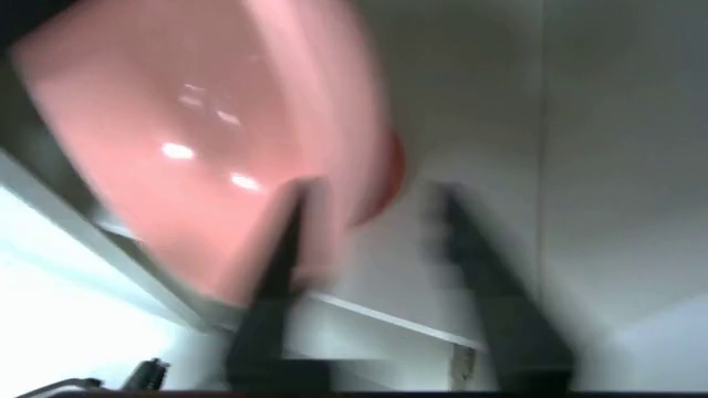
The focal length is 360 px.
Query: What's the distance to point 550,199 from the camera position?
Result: Its depth is about 27 cm.
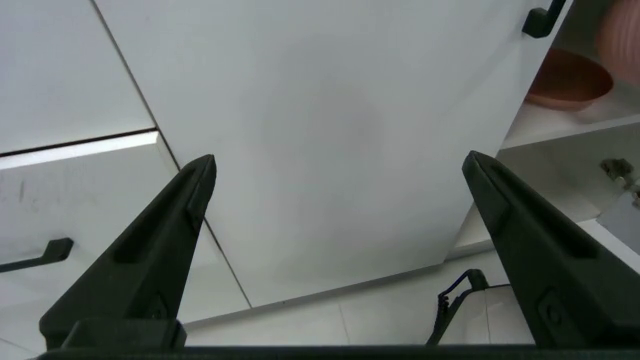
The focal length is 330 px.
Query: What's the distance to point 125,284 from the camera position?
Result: Its depth is about 7 cm.
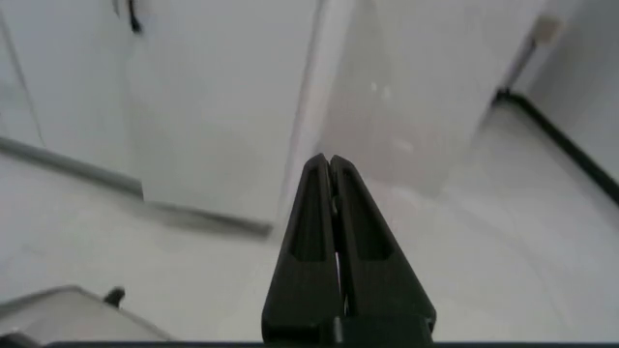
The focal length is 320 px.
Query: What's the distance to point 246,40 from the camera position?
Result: Its depth is about 66 cm.
